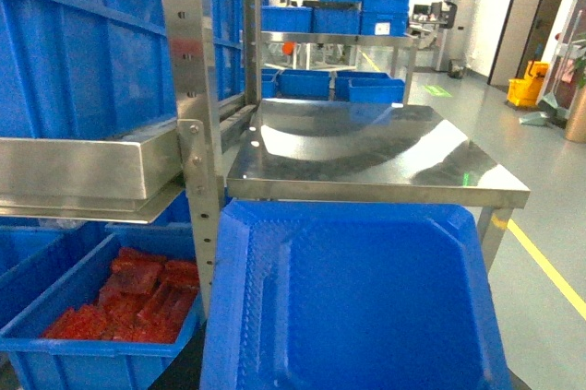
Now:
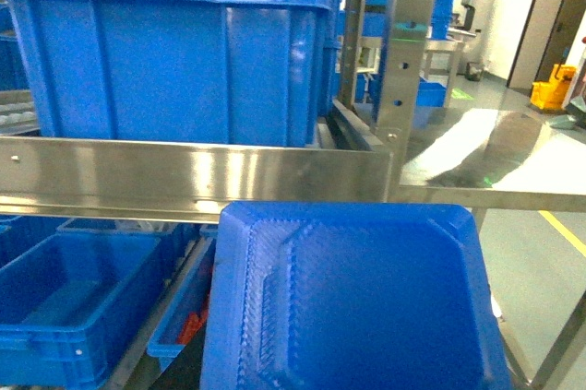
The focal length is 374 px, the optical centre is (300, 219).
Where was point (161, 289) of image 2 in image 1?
hidden
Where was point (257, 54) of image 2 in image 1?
out of view
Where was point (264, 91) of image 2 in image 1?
[3, 82]
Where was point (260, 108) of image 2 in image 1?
[5, 99]
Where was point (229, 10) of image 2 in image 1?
out of view
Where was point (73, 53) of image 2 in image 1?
out of view
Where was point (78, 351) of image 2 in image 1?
out of view
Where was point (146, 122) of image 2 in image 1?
out of view
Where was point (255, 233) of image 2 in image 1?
moved
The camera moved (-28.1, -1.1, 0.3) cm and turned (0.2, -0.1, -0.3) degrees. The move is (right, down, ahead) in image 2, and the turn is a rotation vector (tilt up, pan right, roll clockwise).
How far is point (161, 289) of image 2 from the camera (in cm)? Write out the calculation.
Same point in image 1: hidden, so can't triangulate
Estimated depth ~ 108.5 cm
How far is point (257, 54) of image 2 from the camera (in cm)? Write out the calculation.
Same point in image 1: out of view, so can't triangulate
Estimated depth ~ 38.5 cm
